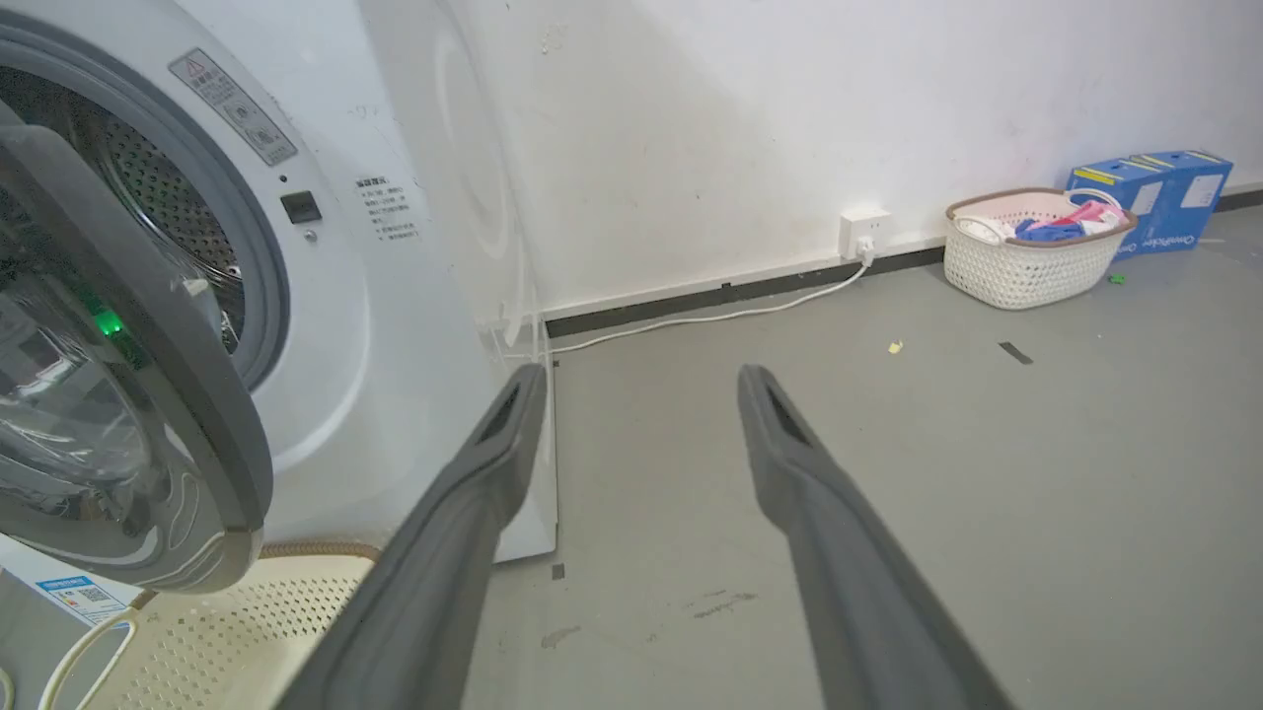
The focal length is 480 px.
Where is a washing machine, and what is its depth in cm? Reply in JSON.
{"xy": [269, 312], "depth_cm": 39.2}
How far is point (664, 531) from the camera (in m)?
0.638
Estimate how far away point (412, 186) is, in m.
0.338
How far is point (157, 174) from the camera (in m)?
0.344
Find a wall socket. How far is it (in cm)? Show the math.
Pixel: (865, 220)
Edge pixels: (839, 234), (892, 234)
Size in pixels = 892 − 839 = 53 px
True size ≈ 11.5 cm
Distance from the camera = focal length × true size / size in pixels = 480 × 11.5 / 53 = 104.2 cm
